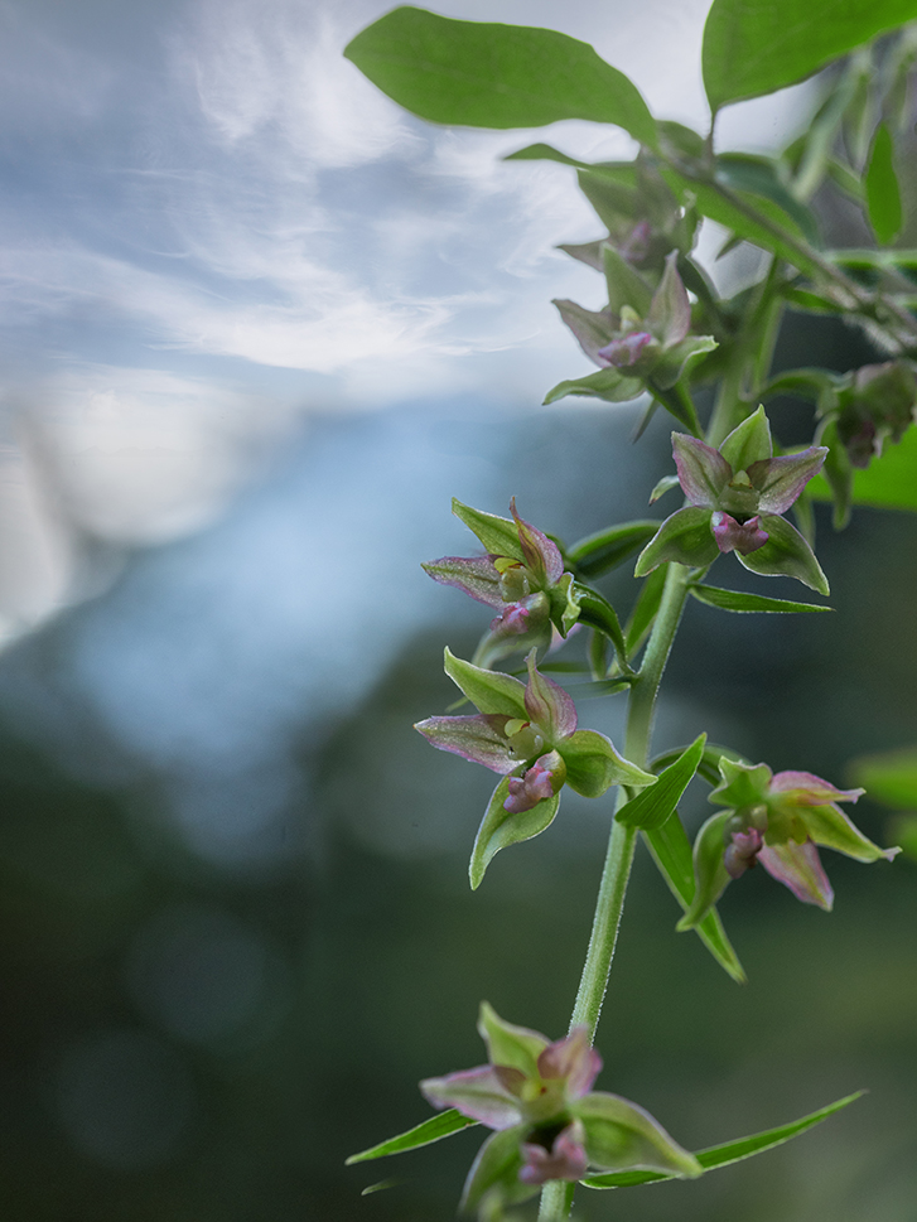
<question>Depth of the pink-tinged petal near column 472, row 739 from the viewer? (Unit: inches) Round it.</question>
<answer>6 inches</answer>
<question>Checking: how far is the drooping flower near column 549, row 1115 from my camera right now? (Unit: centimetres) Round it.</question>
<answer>11 centimetres</answer>
